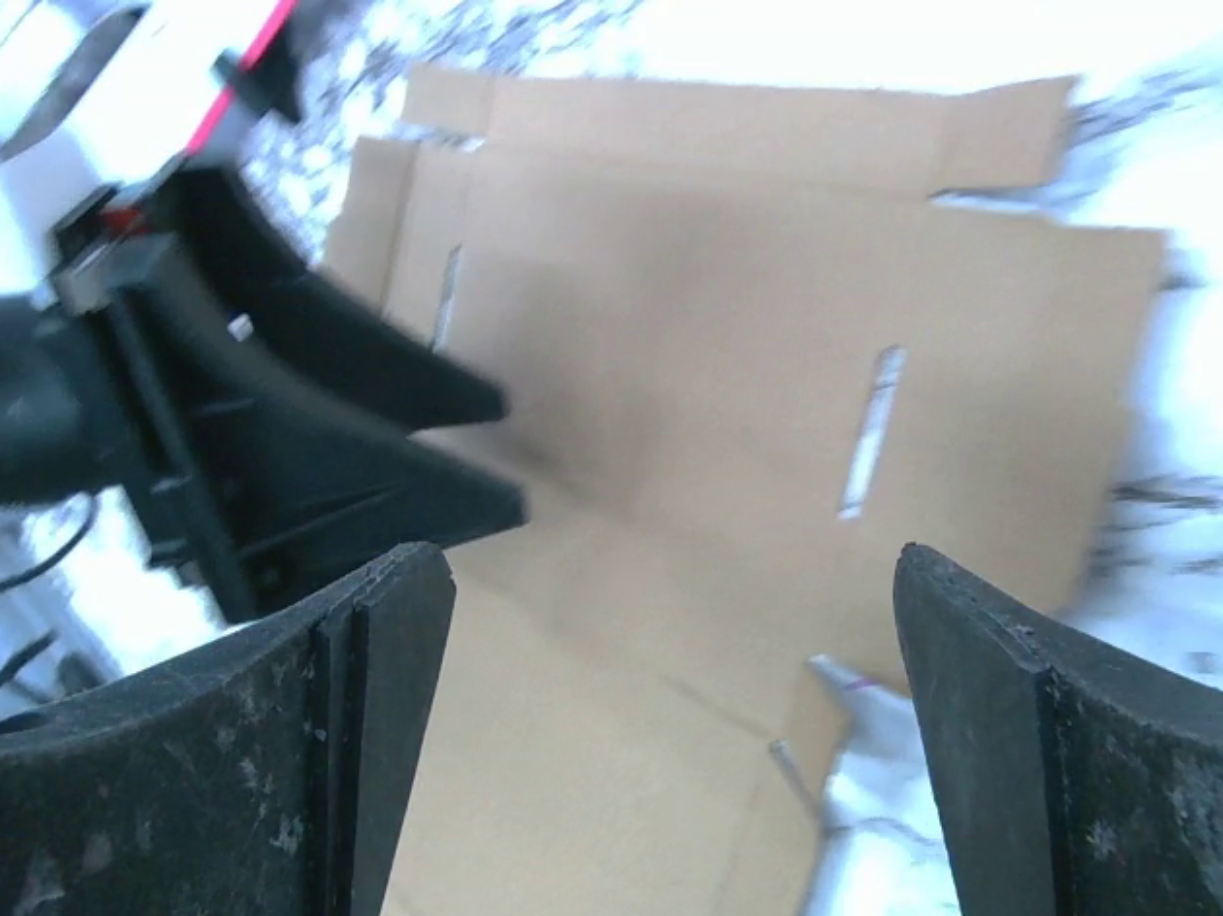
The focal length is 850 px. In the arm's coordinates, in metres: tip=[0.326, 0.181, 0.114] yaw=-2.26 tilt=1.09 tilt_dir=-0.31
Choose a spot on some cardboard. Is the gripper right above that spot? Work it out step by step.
Cardboard: at (725, 354)
Going straight down, the gripper lands at: (895, 550)
Offset right in the image ≈ -0.054 m
Offset up in the image ≈ 0.062 m
Image right, in the arm's axes = (cos(yaw), sin(yaw)) = (cos(-2.26), sin(-2.26)) = (-0.636, -0.772)
Image up, in the arm's axes = (-sin(yaw), cos(yaw)) = (0.772, -0.636)
Move = offset right * image right + offset up * image up = -0.054 * (-0.636, -0.772) + 0.062 * (0.772, -0.636) = (0.082, 0.002) m
Target = tip + move = (0.326, 0.181) + (0.082, 0.002) = (0.408, 0.183) m
Distance to move = sqrt(0.082^2 + 0.002^2) = 0.082 m
Lined up (within 0.02 m)? 0.082 >= 0.02, so no
